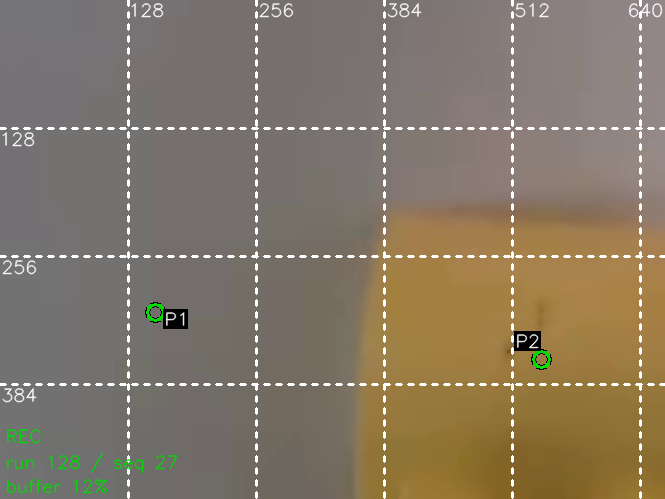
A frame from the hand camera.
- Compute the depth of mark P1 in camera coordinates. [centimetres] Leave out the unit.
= 9.6
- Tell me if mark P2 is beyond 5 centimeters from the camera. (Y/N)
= Y
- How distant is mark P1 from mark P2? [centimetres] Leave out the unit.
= 3.9
